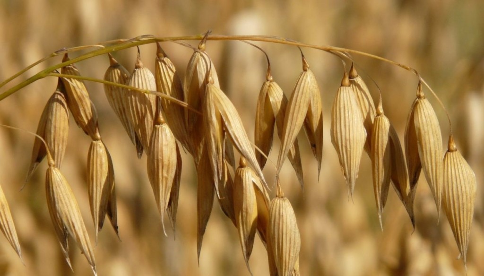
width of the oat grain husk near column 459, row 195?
0.006 m.
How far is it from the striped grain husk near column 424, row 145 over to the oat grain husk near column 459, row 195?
0.012 m.
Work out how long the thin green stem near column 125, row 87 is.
0.026 m.
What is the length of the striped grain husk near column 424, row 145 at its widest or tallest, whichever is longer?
0.025 m.
